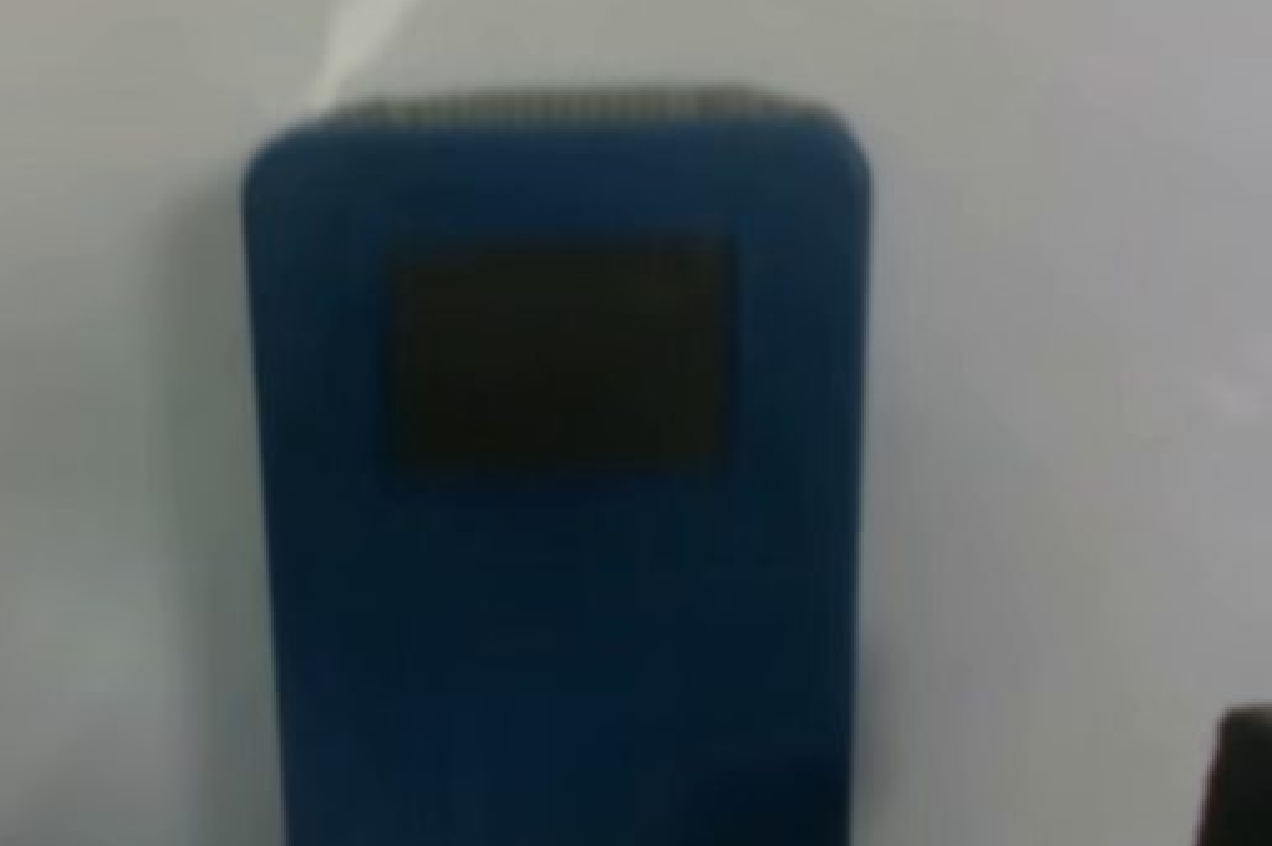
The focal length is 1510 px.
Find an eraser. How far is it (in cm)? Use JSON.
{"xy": [556, 618], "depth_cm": 12.8}
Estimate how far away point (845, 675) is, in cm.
12.8
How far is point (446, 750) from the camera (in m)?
0.132
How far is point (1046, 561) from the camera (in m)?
0.149
